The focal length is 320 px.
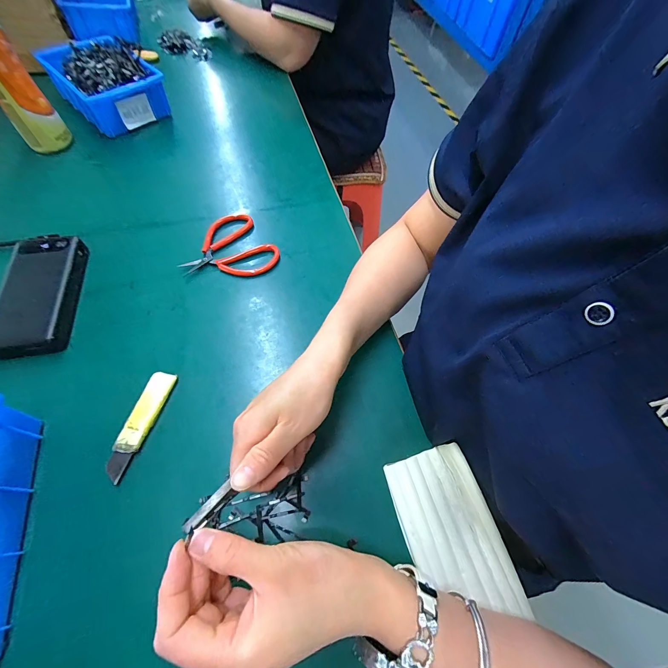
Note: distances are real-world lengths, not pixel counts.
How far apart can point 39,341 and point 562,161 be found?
1.598 feet

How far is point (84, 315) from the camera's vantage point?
38.0 centimetres

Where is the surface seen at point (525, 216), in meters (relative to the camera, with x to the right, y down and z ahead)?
(0.116, -0.071, 0.195)

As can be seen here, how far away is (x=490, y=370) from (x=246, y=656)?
208mm

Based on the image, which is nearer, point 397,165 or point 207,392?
point 207,392

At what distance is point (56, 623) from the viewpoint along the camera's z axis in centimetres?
24.9

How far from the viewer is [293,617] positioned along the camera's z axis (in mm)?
177

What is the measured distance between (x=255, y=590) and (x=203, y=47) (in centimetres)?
106.3

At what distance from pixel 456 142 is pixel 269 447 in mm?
298

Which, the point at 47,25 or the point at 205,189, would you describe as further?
the point at 47,25

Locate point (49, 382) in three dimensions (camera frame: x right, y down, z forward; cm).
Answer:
(-30.3, 5.2, 34.2)

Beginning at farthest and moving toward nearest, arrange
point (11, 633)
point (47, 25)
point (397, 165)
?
point (397, 165) → point (47, 25) → point (11, 633)

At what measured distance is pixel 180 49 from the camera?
0.78 m

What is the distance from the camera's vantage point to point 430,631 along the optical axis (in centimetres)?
19.4

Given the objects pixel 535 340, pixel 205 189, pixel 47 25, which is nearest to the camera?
pixel 535 340

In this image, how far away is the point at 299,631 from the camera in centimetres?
17.5

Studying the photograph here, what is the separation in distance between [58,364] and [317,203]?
39.1 centimetres

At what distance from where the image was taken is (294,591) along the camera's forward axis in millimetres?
182

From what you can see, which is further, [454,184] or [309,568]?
[454,184]

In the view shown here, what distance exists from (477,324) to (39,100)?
717 mm

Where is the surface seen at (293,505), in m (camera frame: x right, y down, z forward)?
(-0.037, 0.156, 0.294)

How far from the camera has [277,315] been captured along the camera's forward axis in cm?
39.6

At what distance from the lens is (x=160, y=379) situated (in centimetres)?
33.9
